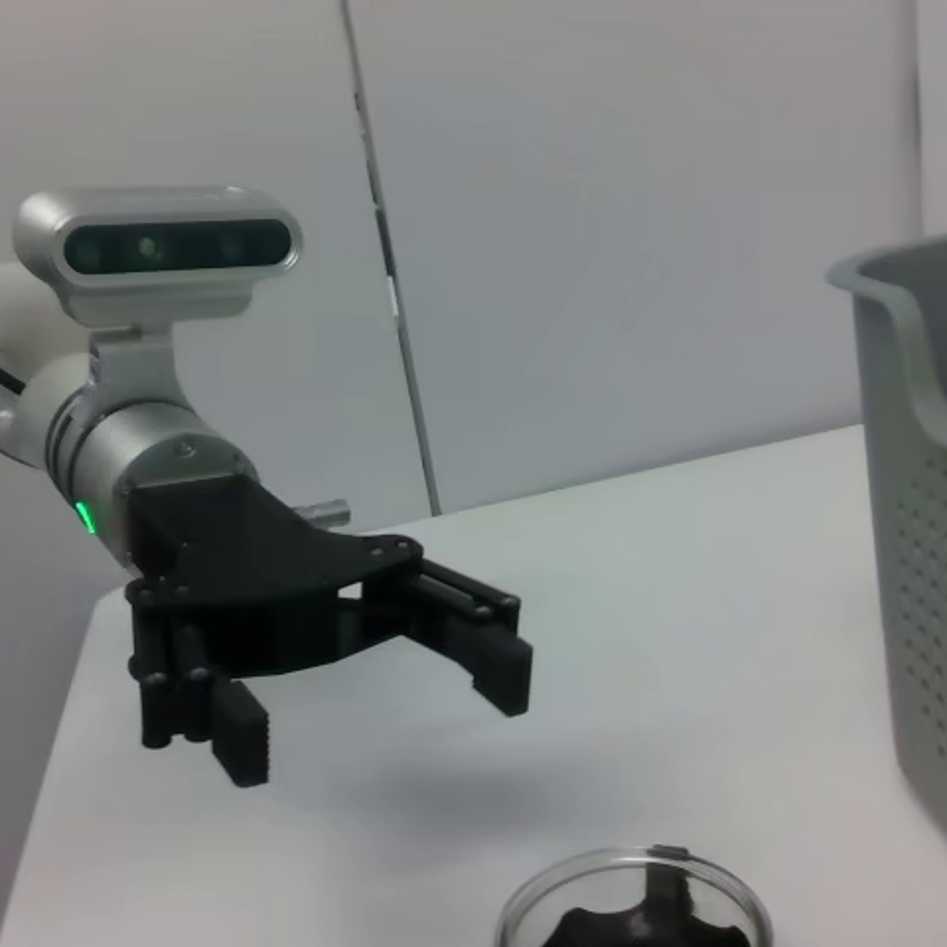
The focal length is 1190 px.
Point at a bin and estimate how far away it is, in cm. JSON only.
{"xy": [942, 496], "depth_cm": 36.1}
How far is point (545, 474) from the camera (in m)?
0.832
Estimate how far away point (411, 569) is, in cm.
38.6
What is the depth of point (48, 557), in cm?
80.9
